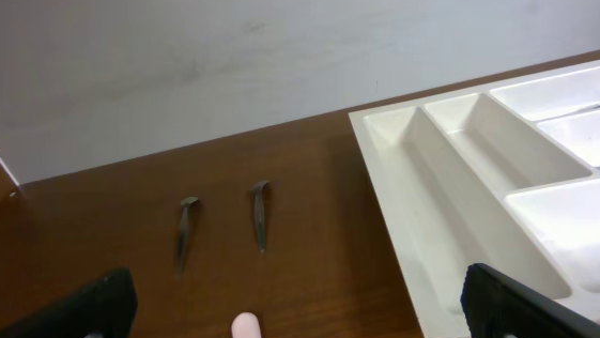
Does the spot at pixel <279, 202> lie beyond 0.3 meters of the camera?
yes
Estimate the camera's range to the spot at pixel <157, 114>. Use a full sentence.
The spot at pixel <157, 114> appears at a camera distance of 0.620 meters.
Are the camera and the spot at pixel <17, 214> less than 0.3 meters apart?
no
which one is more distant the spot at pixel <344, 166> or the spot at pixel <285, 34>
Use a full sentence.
Of the spot at pixel <344, 166> and the spot at pixel <285, 34>, the more distant from the viewpoint is the spot at pixel <285, 34>.
